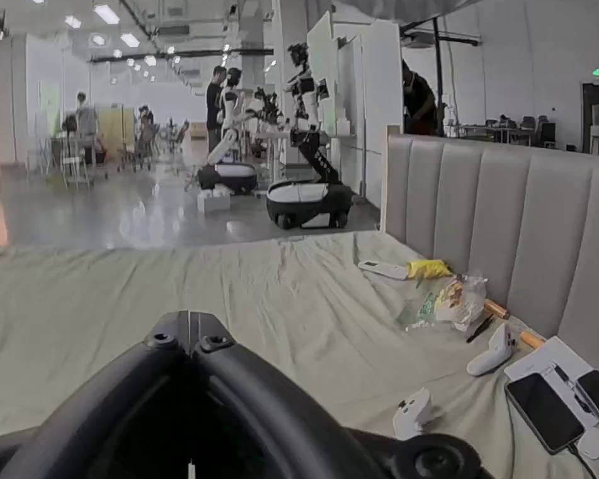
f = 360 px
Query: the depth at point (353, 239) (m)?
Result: 1.269 m
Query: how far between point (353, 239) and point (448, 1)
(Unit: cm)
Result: 91.4 cm
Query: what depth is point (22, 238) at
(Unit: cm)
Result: 250.8 cm
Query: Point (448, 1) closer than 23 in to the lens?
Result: nope
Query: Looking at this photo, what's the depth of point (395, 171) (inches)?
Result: 48.2 in
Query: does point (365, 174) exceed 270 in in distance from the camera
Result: nope
